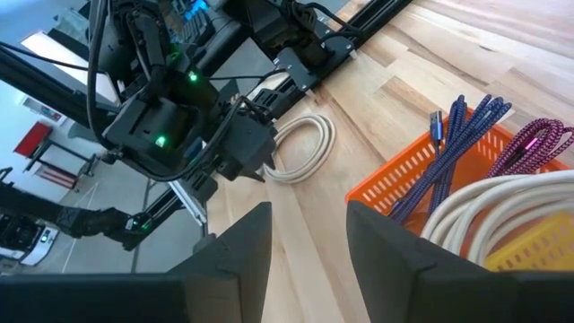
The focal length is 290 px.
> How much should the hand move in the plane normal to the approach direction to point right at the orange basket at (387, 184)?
101 mm right / 76 mm down
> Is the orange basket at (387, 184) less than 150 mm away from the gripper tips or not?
no
